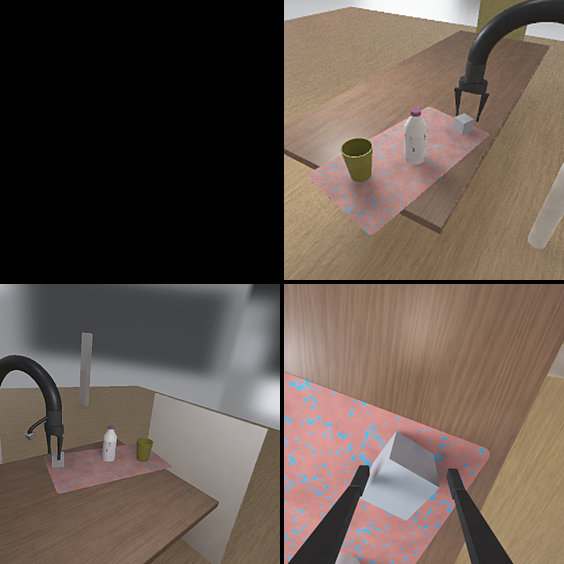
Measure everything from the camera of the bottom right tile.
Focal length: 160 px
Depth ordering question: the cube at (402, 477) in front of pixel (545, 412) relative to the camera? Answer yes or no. yes
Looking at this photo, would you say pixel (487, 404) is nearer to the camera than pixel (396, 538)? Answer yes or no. yes
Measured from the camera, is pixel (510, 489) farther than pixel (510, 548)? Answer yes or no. no
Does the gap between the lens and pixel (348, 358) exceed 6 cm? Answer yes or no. yes
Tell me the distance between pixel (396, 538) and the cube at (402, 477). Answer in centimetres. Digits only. 17.1
